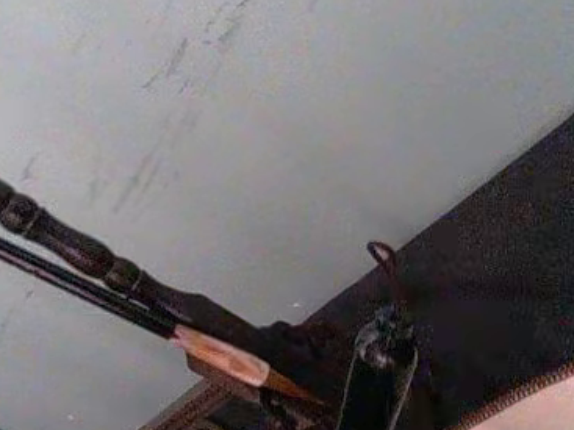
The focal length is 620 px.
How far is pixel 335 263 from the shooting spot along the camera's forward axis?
0.419 meters

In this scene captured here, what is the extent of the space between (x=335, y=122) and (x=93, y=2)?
0.142 meters

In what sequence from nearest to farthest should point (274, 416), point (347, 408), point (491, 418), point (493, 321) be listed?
point (347, 408), point (274, 416), point (491, 418), point (493, 321)

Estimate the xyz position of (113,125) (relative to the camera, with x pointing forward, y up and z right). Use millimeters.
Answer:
(368, 53, -103)

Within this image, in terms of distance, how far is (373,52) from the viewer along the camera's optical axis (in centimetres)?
32.6

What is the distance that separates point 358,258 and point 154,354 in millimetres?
205

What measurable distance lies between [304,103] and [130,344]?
10.58 inches

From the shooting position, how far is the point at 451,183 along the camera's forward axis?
370 mm

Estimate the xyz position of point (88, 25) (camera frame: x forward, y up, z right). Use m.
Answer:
(0.330, 0.099, -0.105)

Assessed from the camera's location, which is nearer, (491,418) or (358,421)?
(358,421)

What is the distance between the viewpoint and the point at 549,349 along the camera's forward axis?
0.825ft

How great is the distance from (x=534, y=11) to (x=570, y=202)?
0.092 metres

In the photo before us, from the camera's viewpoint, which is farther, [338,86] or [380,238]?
[380,238]

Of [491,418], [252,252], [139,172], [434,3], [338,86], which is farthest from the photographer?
[252,252]

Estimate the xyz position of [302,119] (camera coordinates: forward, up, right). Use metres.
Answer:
(0.353, 0.053, 0.008)

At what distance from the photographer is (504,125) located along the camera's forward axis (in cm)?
34.3

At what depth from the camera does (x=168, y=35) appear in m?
0.329

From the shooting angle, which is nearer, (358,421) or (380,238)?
(358,421)

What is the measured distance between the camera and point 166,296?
0.713 ft

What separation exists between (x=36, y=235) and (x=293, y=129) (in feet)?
0.613

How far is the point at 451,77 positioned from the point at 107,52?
183 millimetres

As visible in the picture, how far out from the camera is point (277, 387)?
0.735ft

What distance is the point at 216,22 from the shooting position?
0.323 m
